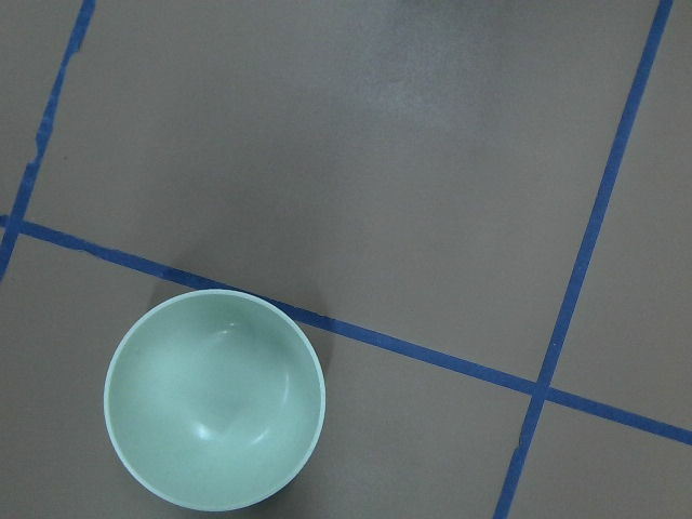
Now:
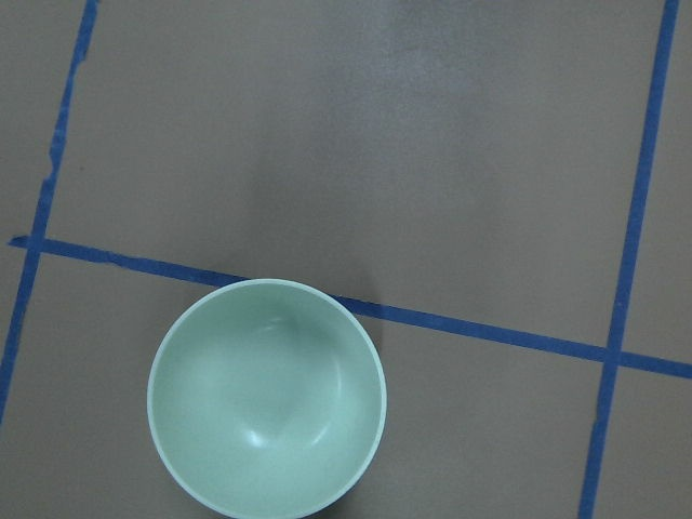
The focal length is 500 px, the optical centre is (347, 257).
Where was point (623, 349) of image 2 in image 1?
[551, 386]
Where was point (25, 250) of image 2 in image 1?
[4, 229]
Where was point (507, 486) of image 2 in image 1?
[430, 497]
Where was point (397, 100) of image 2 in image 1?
[374, 128]
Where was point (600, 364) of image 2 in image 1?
[529, 397]
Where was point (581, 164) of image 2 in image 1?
[537, 211]
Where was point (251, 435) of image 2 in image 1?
[199, 428]
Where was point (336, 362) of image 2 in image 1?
[286, 369]
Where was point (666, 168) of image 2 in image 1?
[615, 224]
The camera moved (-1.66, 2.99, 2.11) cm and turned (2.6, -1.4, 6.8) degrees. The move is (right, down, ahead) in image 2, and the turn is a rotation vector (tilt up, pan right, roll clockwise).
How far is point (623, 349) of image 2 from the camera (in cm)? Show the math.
Same point in image 1: (551, 386)
Lens distortion: small
Corrected for the turn = (551, 386) rotated by (-2.6, 1.4, -6.8) degrees = (583, 385)
Disparity in x = 583 − 623 = -40 px
Pixels from centre = 583 − 347 = 236 px
Depth = (focal length × move right − pixels from centre × move ahead) / disparity = (500 × (-1.66) − 236 × 2.11) / (-40) = (-830 − 497.96) / (-40) = -1327.96 / (-40) = 33.2 cm
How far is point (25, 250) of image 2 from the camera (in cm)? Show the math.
Same point in image 1: (4, 229)
Lens distortion: small
Corrected for the turn = (4, 229) rotated by (-2.6, 1.4, -6.8) degrees = (22, 291)
Disparity in y = 291 − 250 = 41 px
Pixels from centre = 291 − 257 = 34 px
Depth = (focal length × move down − pixels from centre × move ahead) / disparity = (500 × 2.99 − 34 × 2.11) / 41 = (1495 − 71.74) / 41 = 1423.26 / 41 = 34.7 cm
